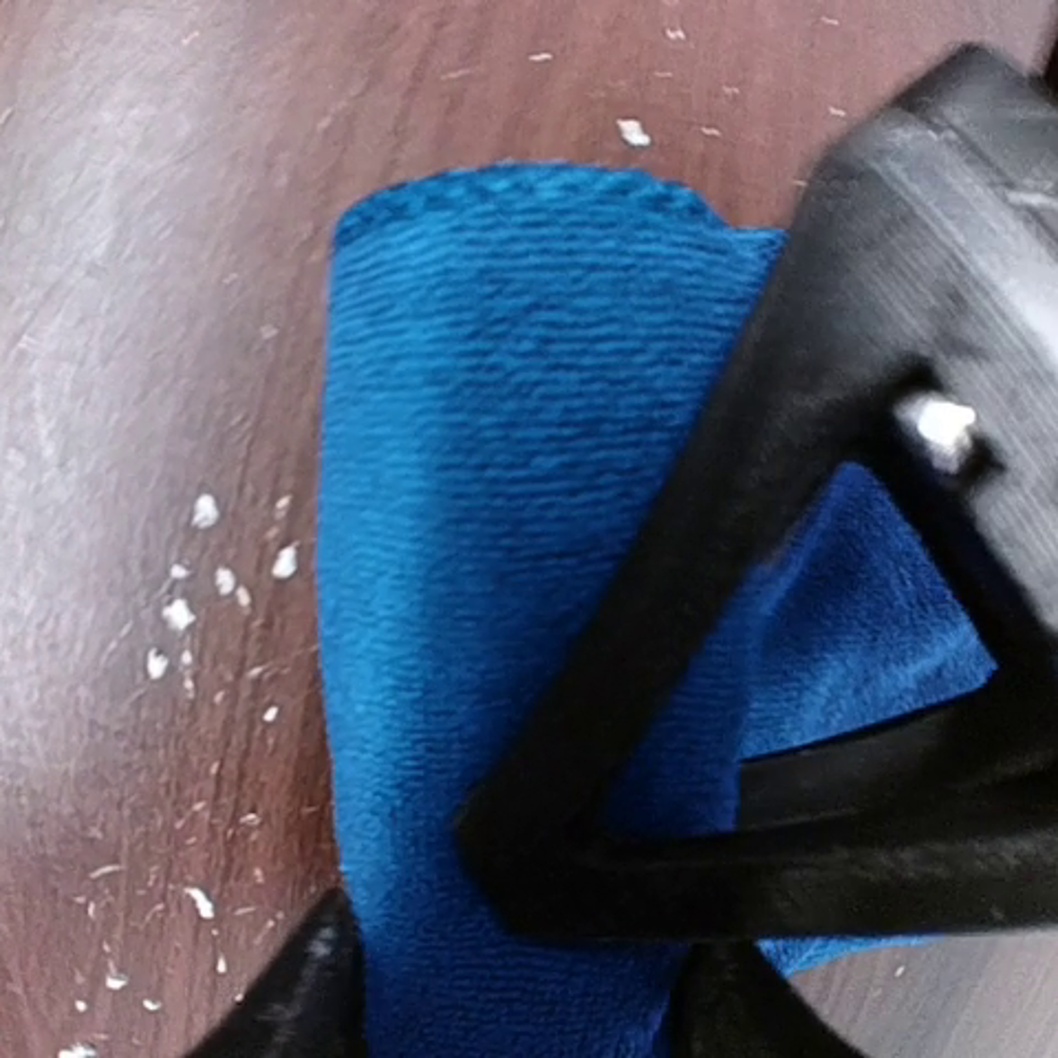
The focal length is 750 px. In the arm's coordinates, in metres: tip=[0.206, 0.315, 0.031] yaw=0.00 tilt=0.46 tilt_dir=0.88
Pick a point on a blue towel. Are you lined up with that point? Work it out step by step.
Blue towel: at (541, 318)
Where the gripper would land: (516, 924)
Error right in the picture ≈ -0.004 m
Error up in the picture ≈ 0.074 m
Picture right, in the arm's axes = (cos(yaw), sin(yaw)) = (cos(0.00), sin(0.00)) = (1.000, 0.000)
Picture up, in the arm's axes = (-sin(yaw), cos(yaw)) = (0.000, 1.000)
Move = error right · picture right + error up · picture up = -0.004 · (1.000, 0.000) + 0.074 · (0.000, 1.000) = (-0.004, 0.074) m
New position = tip + move = (0.206, 0.315) + (-0.004, 0.074) = (0.202, 0.389) m
Length of the move = √((-0.004)² + 0.074²) = 0.074 m
Lined up (within 0.02 m)? 0.074 ≥ 0.02, so no
